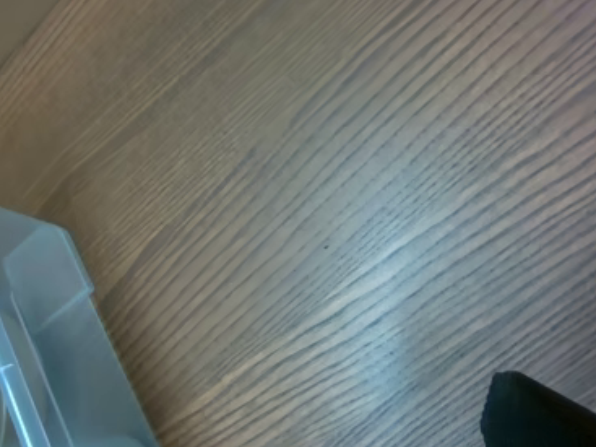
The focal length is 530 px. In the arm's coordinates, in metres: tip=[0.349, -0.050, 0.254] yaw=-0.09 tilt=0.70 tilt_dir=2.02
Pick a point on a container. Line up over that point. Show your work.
Container: at (23, 270)
Where the gripper would land: (394, 325)
Error right in the picture ≈ -0.303 m
Error up in the picture ≈ 0.039 m
Picture right, in the arm's axes = (cos(yaw), sin(yaw)) = (cos(-0.09), sin(-0.09)) = (0.996, -0.090)
Picture up, in the arm's axes = (-sin(yaw), cos(yaw)) = (0.090, 0.996)
Move = error right · picture right + error up · picture up = -0.303 · (0.996, -0.090) + 0.039 · (0.090, 0.996) = (-0.298, 0.066) m
Target = tip + move = (0.349, -0.050) + (-0.298, 0.066) = (0.051, 0.016) m
Length of the move = √((-0.298)² + 0.066²) = 0.305 m
Lined up already (within 0.02 m)? 0.305 ≥ 0.02, so no
